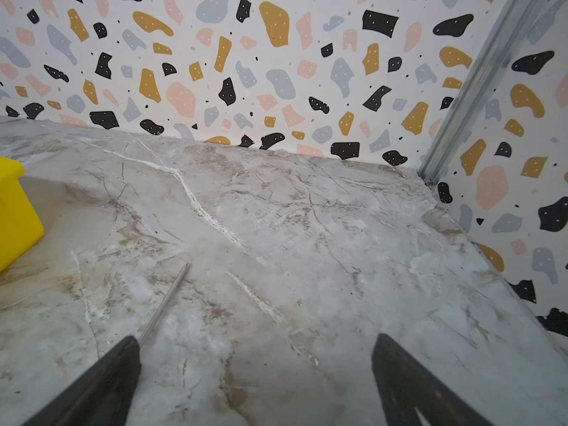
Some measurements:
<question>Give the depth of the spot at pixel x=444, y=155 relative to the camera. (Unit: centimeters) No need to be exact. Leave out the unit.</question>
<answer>49</answer>
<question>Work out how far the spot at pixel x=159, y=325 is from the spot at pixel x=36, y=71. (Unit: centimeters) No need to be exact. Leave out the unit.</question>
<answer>54</answer>
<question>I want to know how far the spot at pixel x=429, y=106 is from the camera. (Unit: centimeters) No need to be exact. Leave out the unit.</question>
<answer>46</answer>
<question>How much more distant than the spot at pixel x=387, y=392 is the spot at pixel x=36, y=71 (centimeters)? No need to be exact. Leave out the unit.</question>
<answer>31</answer>
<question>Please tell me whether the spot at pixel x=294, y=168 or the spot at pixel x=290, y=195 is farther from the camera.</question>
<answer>spot at pixel x=294, y=168</answer>
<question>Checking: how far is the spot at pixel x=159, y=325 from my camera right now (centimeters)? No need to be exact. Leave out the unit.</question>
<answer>18</answer>
